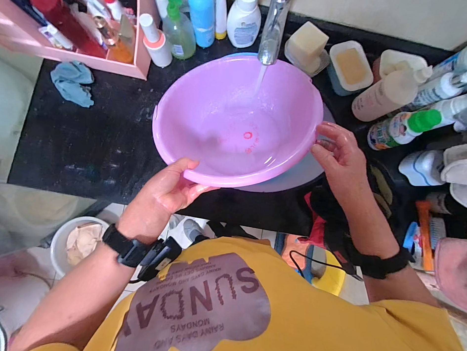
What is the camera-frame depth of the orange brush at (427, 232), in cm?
51.2
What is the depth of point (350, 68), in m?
0.515
